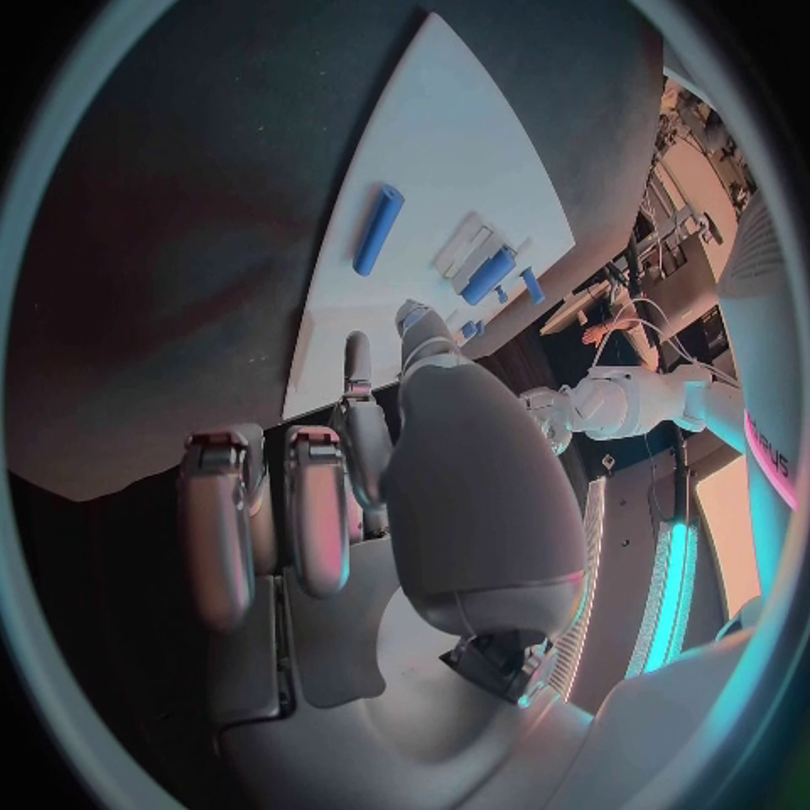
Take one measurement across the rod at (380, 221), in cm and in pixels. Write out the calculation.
True size: about 4.9 cm
Edge pixels: (359, 274), (394, 188)
Size in pixels = sqrt((394 - 359)^2 + (274 - 188)^2) = 93 px
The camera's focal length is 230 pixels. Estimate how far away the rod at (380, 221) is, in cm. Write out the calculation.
Distance = focal length * true size / size in pixels = 230 * 4.9 / 93 = 12.1 cm
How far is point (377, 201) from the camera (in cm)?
11.2
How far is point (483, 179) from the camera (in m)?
0.12
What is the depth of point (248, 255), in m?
0.10
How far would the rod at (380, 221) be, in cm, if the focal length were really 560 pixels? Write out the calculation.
Distance = focal length * true size / size in pixels = 560 * 4.9 / 93 = 29.5 cm
